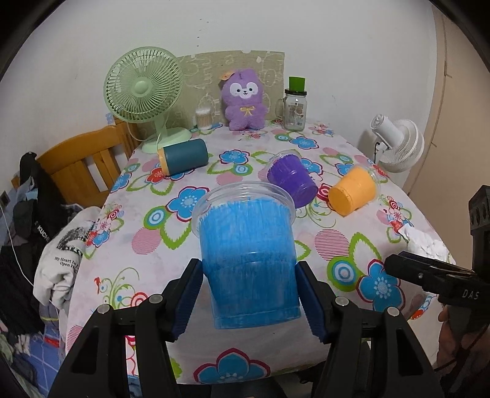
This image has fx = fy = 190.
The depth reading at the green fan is 32.4 centimetres.
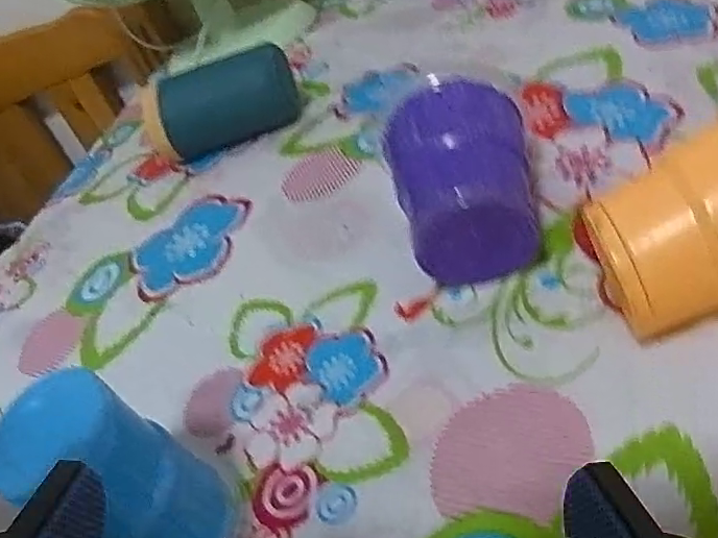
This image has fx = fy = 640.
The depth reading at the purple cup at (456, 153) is 25.7 centimetres.
